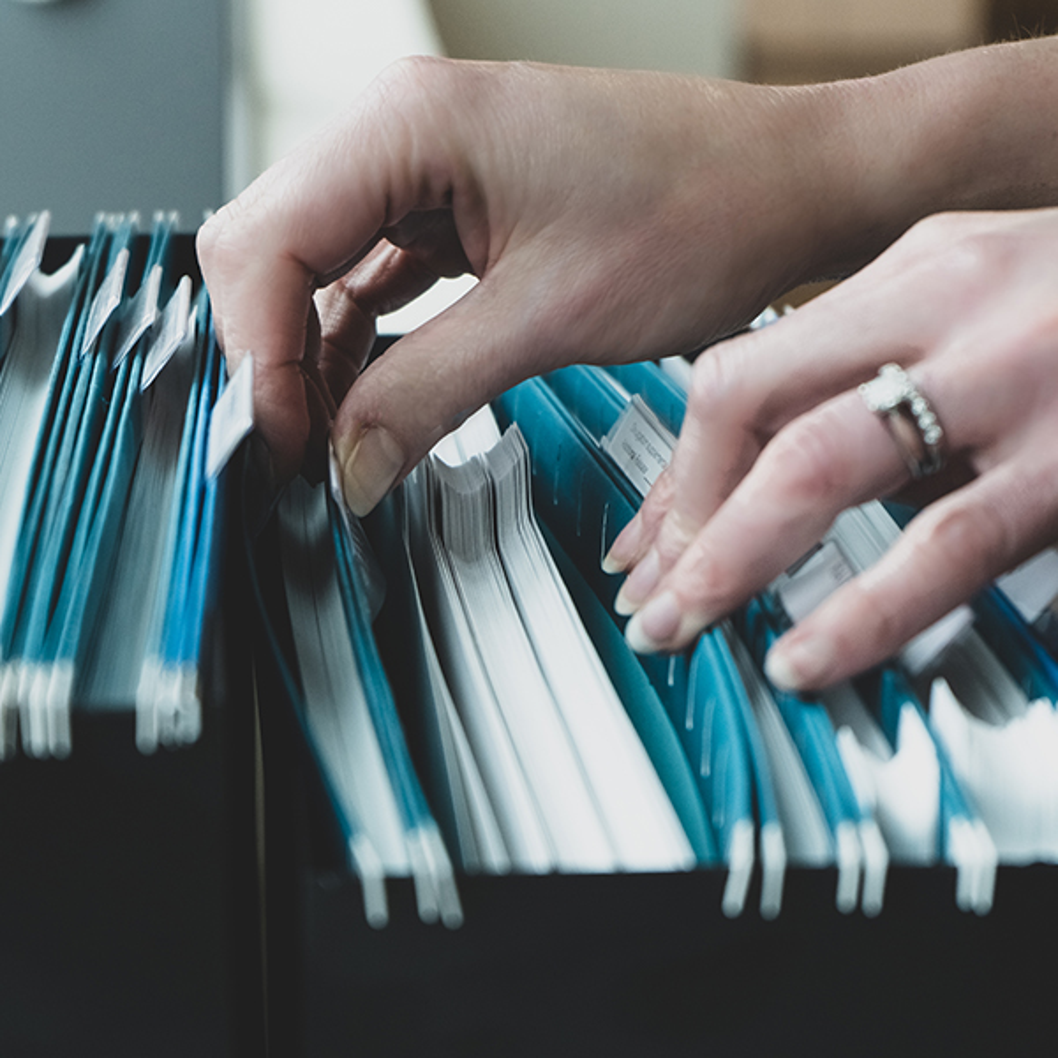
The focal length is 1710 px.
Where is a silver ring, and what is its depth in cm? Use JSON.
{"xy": [907, 418], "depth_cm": 28.8}
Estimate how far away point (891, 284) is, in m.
0.30
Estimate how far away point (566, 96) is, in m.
0.36
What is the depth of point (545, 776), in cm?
25.4
